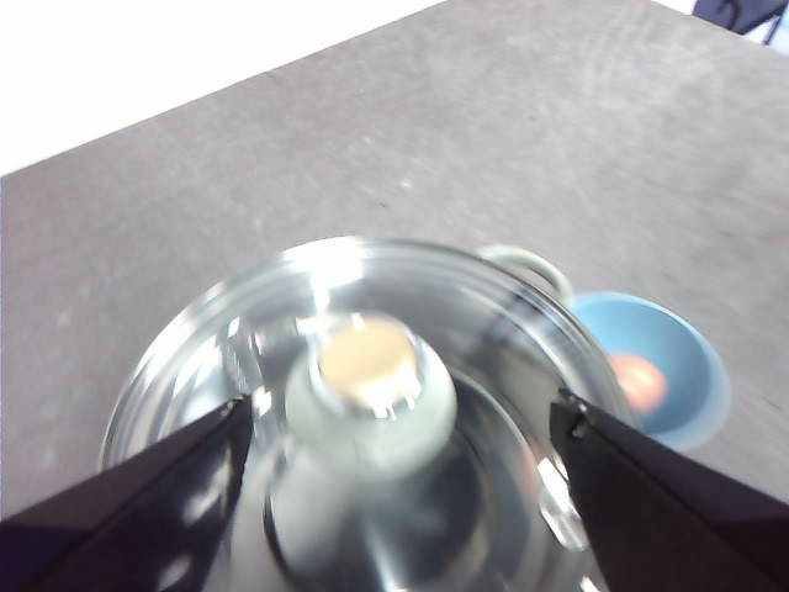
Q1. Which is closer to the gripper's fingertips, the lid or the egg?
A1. the lid

